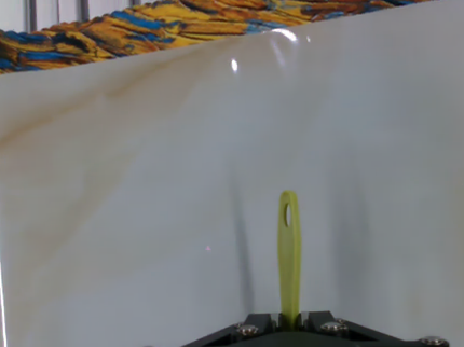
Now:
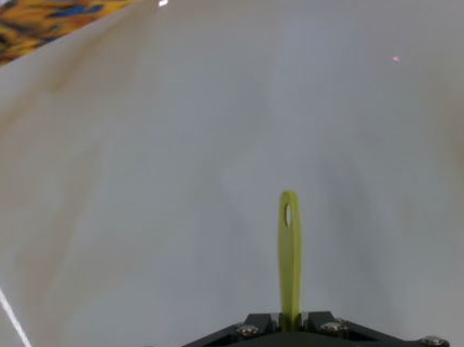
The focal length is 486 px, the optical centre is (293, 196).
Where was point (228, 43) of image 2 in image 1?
[274, 95]
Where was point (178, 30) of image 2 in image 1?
[234, 73]
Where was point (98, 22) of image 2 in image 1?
[168, 51]
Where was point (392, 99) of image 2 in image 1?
[417, 184]
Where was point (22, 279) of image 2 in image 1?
[16, 257]
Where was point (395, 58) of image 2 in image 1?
[430, 146]
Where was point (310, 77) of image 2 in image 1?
[342, 142]
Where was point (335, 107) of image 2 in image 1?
[358, 176]
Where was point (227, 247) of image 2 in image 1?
[213, 282]
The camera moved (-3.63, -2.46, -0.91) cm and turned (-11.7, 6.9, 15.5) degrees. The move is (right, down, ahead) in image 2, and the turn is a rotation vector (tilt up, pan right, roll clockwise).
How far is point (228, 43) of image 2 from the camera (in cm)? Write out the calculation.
In image 1: (274, 95)
Lens distortion: small
With the camera's turn undone = (274, 95) rotated by (11.7, -6.9, -15.5) degrees = (169, 2)
Parallax in x = 169 - 228 = -59 px
Pixels from centre = 169 - 293 = -124 px
Depth = (focal length × move right - pixels from centre × move ahead) / parallax = (486 × (-3.63) - (-124) × (-0.91)) / (-59) = (-1764.18 - 112.84) / (-59) = -1877.02 / (-59) = 31.8 cm
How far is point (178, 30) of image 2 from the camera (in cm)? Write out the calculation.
In image 1: (234, 73)
Lens distortion: small
With the camera's turn undone = (234, 73) rotated by (11.7, -6.9, -15.5) degrees = (119, -12)
Parallax in x = 119 - 178 = -59 px
Pixels from centre = 119 - 293 = -174 px
Depth = (focal length × move right - pixels from centre × move ahead) / parallax = (486 × (-3.63) - (-174) × (-0.91)) / (-59) = (-1764.18 - 158.34) / (-59) = -1922.52 / (-59) = 32.6 cm
